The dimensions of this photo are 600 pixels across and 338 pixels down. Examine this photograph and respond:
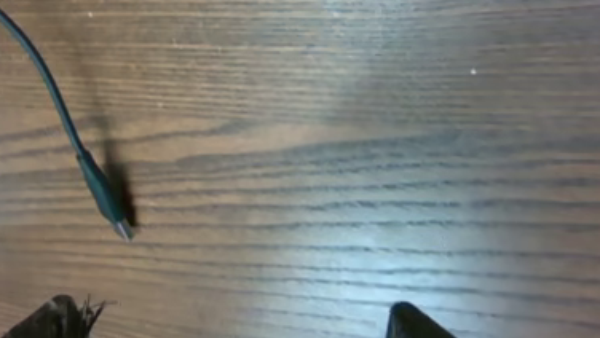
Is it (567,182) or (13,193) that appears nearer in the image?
(567,182)

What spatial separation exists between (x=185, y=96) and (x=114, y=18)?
0.046m

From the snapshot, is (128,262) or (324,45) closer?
(324,45)

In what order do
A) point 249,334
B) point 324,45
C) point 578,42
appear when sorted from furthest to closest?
point 249,334
point 324,45
point 578,42

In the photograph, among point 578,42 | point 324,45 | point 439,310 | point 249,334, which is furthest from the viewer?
point 249,334

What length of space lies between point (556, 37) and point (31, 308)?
0.296m

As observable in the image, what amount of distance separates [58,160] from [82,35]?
67 millimetres

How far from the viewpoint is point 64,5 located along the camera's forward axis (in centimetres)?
21.7

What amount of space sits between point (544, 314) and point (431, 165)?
0.238 feet

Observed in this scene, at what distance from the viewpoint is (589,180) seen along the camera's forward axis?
0.189 m

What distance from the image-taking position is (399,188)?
0.682ft

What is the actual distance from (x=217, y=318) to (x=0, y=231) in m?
0.136

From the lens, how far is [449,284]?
21.7 centimetres

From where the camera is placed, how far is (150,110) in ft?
0.736

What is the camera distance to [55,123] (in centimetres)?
24.1

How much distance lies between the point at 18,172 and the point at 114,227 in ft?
0.208

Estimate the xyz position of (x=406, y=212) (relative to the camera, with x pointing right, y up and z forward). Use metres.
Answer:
(0.041, -0.017, 0.211)

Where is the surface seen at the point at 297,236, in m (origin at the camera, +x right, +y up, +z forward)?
(-0.002, -0.029, 0.228)

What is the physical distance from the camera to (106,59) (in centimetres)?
22.1

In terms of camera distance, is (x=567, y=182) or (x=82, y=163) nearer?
(x=567, y=182)

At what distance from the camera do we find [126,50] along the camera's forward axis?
21.6 centimetres

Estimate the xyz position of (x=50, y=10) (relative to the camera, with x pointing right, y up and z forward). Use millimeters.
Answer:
(-113, 72, 219)

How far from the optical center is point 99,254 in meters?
0.263
